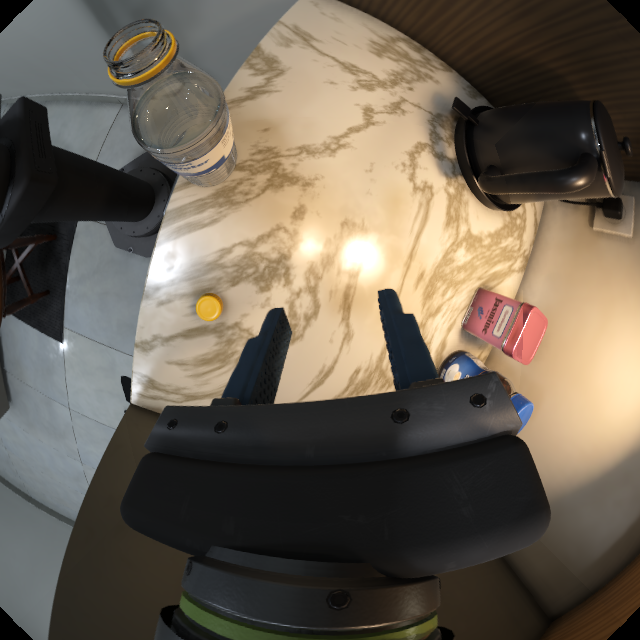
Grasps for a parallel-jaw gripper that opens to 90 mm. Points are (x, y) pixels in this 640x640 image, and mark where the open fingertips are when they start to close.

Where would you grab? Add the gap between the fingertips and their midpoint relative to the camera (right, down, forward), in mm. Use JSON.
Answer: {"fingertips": [[191, 294], [228, 317]], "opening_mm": 52, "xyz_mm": [-127, -17, 280]}

